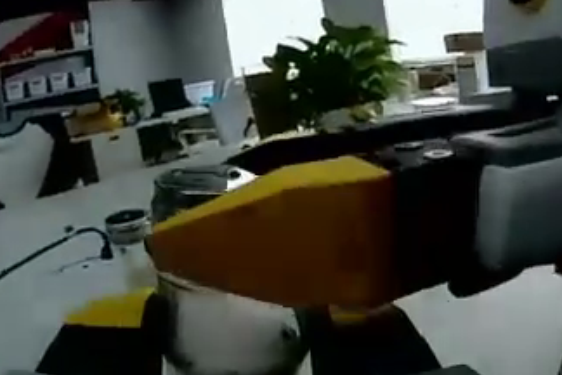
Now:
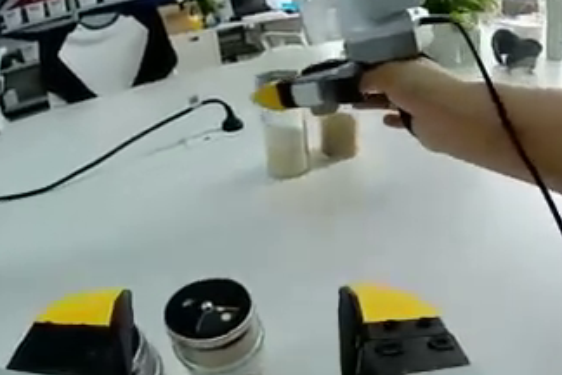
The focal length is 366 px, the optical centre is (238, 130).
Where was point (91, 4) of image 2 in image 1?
[18, 98]
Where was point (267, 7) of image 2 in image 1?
[188, 103]
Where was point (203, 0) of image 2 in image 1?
[125, 98]
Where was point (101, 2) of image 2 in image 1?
[28, 97]
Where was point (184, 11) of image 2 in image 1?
[105, 109]
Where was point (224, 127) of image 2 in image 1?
[102, 255]
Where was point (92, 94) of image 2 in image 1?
[0, 204]
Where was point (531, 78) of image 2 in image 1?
hidden
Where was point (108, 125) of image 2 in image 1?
[5, 244]
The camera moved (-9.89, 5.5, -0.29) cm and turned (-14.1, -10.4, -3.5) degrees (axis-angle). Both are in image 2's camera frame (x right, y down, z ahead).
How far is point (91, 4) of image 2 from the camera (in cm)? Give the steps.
Same point in image 1: (18, 98)
Lens distortion: too large to triangulate
Estimated depth ≈ 454.3 cm
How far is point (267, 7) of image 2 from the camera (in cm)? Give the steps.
Same point in image 1: (188, 103)
Lens distortion: small
Without the rotation = (188, 103) rotated by (14.1, 10.4, 3.5) degrees = (259, 8)
Parallax in x = 259 - 267 = -8 px, too small to triangulate
Estimated depth ≈ 343.7 cm
